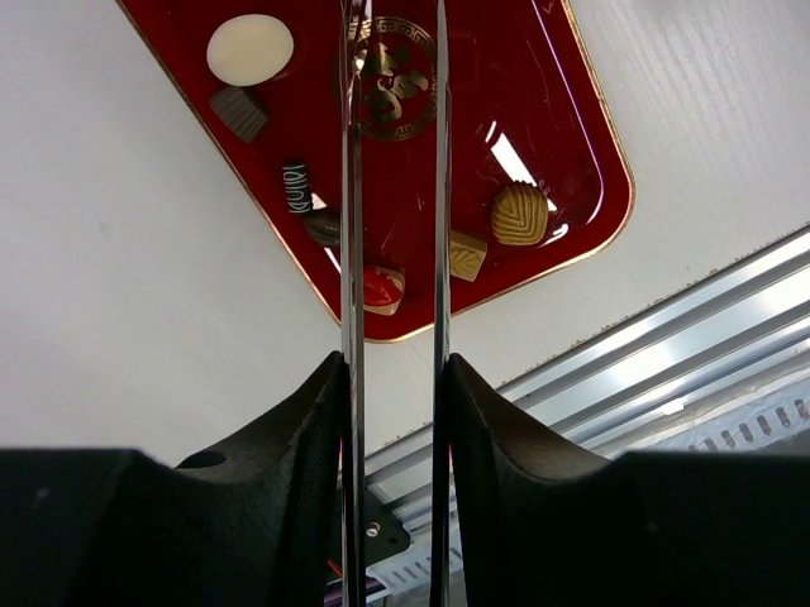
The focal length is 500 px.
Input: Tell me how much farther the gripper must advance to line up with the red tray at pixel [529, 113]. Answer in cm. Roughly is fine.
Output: 14 cm.
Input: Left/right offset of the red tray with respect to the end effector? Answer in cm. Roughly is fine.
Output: Right by 6 cm.
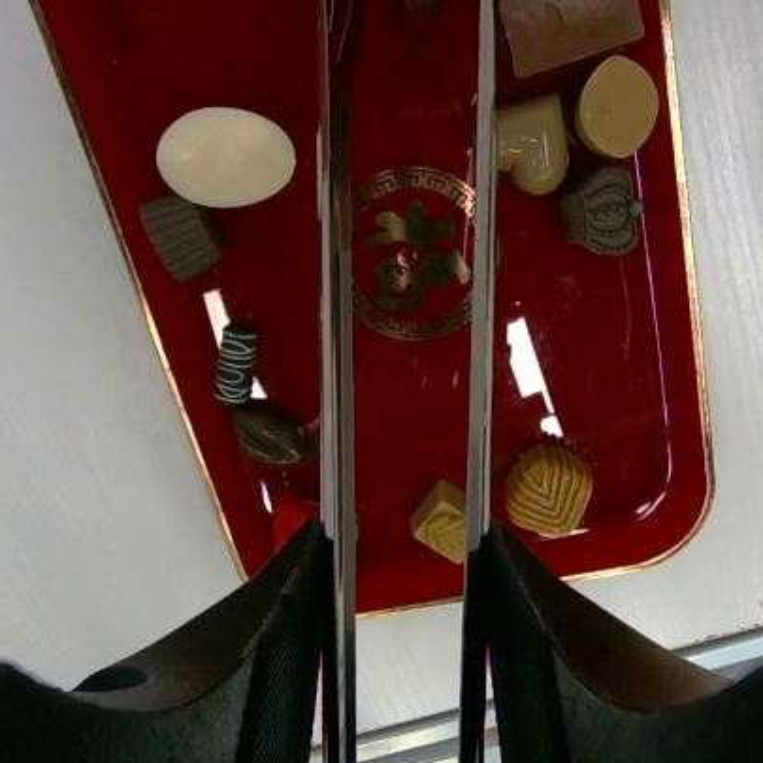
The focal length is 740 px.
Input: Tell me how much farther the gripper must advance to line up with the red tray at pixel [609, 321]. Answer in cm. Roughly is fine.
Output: 11 cm.
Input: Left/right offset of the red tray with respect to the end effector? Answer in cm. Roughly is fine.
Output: Right by 7 cm.
